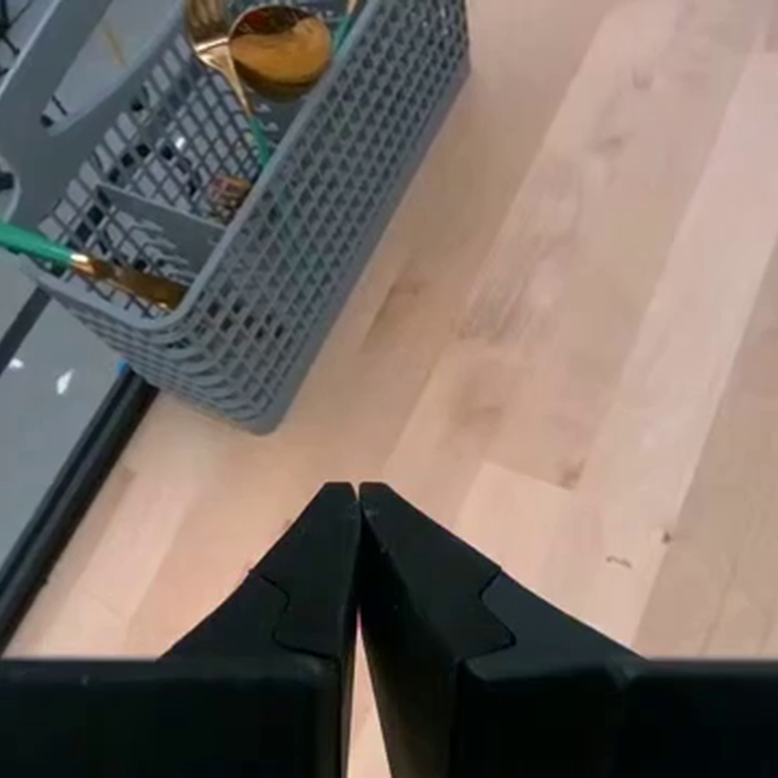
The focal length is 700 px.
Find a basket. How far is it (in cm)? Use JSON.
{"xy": [117, 169], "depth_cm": 35.9}
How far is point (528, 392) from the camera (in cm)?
37.7
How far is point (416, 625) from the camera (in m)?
0.072
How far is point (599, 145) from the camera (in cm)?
42.9
